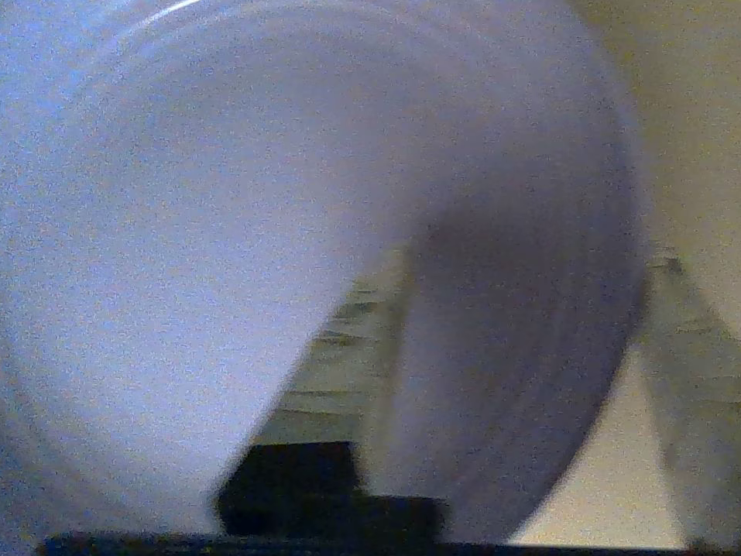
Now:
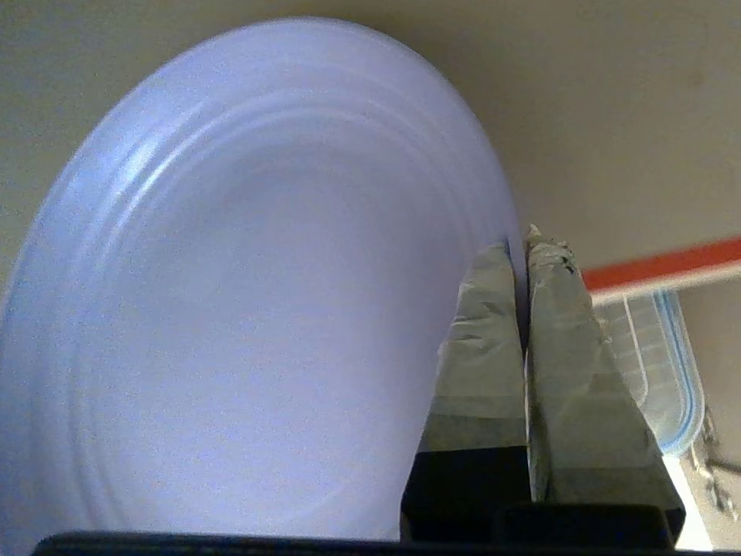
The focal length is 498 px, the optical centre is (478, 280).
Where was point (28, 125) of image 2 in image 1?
out of view
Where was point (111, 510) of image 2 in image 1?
out of view
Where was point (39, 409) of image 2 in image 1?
out of view
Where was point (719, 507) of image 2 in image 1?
out of view
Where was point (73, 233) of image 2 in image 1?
out of view
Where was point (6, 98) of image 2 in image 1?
out of view
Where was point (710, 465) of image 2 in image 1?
out of view
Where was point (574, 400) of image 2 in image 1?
on the gripper
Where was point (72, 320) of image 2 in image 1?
out of view
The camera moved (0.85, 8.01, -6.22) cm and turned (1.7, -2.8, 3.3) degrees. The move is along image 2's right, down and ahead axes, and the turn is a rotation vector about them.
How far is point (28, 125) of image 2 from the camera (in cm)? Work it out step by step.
Match in image 1: out of view, so can't triangulate
Depth by eye ≈ 23.1 cm
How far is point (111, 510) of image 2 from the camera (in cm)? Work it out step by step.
Match in image 1: out of view, so can't triangulate
Depth by eye ≈ 17.0 cm
